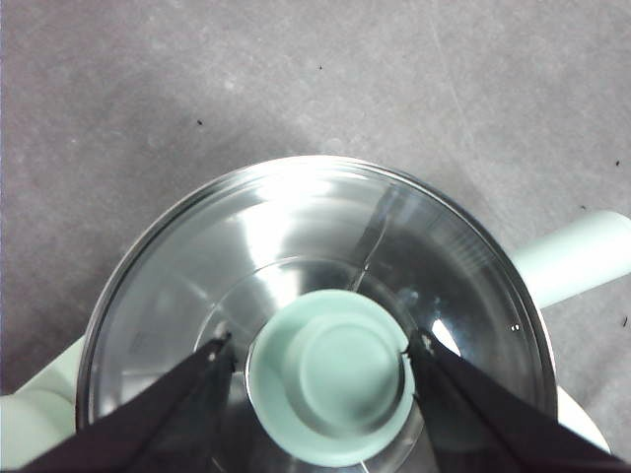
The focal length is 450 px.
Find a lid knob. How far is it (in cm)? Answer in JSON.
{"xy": [333, 376], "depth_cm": 11.0}
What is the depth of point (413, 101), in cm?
35.4
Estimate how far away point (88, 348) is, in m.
0.144
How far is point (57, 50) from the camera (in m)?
0.334
